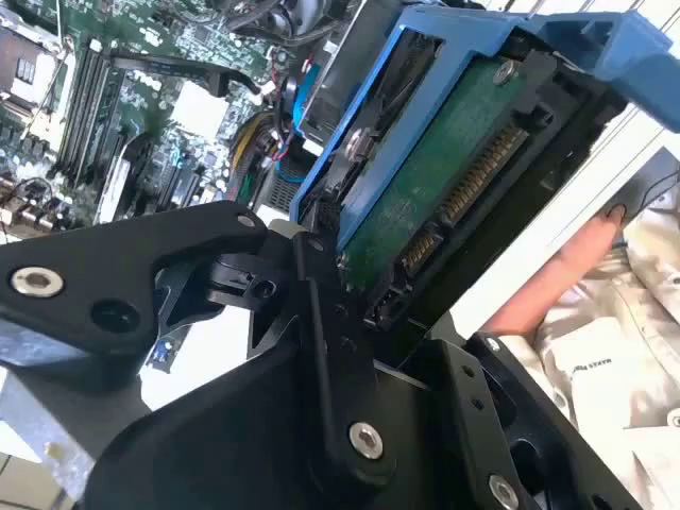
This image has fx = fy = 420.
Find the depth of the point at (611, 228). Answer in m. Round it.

Approx. 0.71 metres.

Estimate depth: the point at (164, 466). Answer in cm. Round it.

Approx. 5 centimetres.

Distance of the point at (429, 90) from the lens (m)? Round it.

Approx. 0.12 metres.

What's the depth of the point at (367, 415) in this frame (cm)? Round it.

Approx. 7 centimetres.

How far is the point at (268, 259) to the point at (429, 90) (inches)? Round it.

Approx. 3 inches.

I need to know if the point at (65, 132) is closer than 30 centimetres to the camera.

No.

